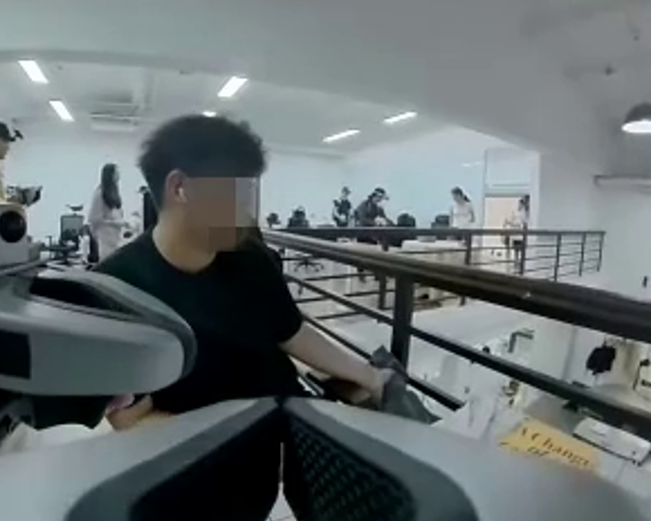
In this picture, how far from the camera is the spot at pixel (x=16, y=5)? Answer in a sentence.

From where the picture was taken, the spot at pixel (x=16, y=5) is about 1.32m away.

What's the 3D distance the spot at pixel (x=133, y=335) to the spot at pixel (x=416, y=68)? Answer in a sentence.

The distance separating the spot at pixel (x=133, y=335) and the spot at pixel (x=416, y=68) is roughly 3.39m.

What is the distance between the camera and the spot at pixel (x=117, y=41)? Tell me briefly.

The depth of the spot at pixel (x=117, y=41) is 1.76m.

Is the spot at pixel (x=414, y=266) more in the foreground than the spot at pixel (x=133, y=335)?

No

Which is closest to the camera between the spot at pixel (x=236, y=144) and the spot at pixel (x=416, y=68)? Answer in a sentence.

Looking at the spot at pixel (x=236, y=144) and the spot at pixel (x=416, y=68), the camera sits closer to the spot at pixel (x=236, y=144).

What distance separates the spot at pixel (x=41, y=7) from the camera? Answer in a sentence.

From where the picture was taken, the spot at pixel (x=41, y=7) is about 1.42m away.

